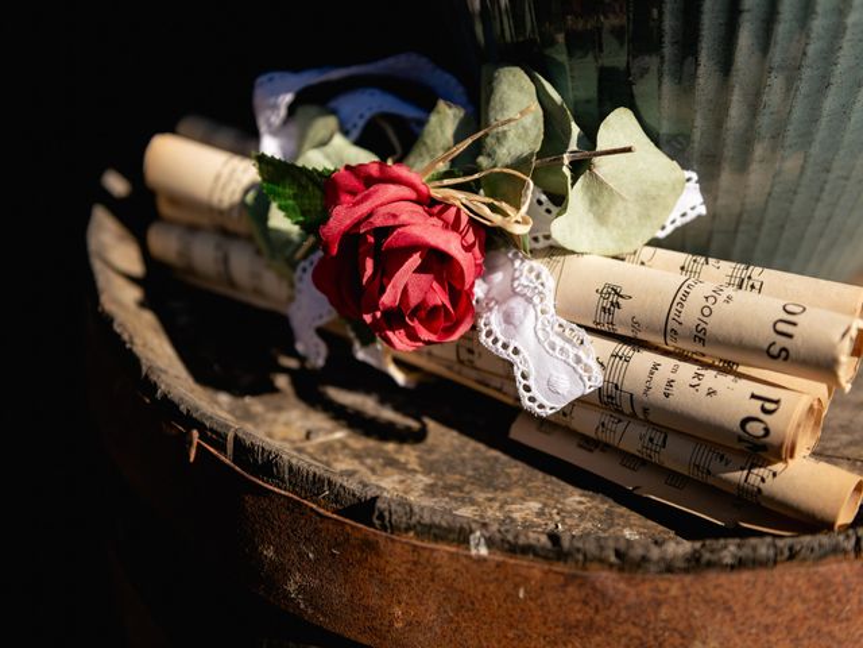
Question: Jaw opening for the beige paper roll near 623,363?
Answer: Something like 3.6 centimetres.

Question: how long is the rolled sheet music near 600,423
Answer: Looks like 28.1 centimetres.

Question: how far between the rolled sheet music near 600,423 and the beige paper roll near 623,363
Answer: I'd say 2.9 centimetres.

